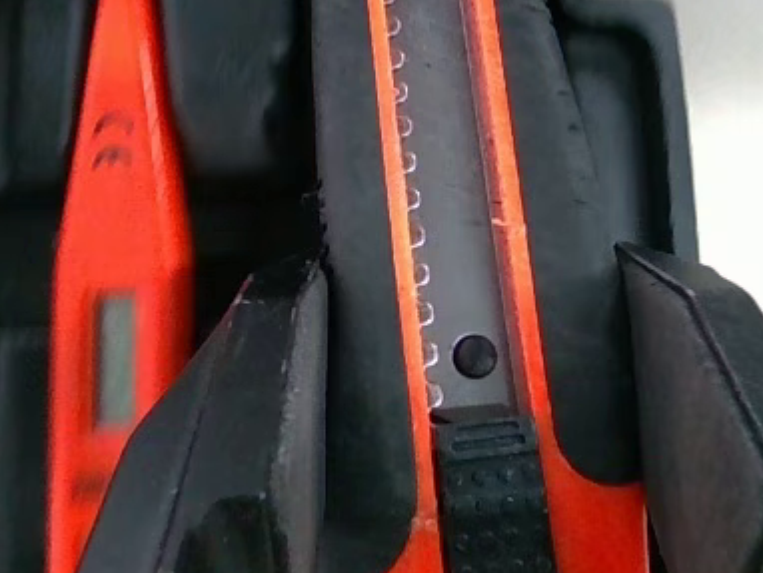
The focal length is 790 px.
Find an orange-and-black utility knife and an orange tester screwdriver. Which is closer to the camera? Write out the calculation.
Orange-and-black utility knife: pixel (520, 560), depth ~ 7.7 cm
Orange tester screwdriver: pixel (124, 250), depth ~ 10.2 cm
Depths: 7.7 < 10.2
Answer: orange-and-black utility knife
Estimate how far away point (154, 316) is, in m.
0.101
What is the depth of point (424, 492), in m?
0.080
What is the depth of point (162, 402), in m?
0.067
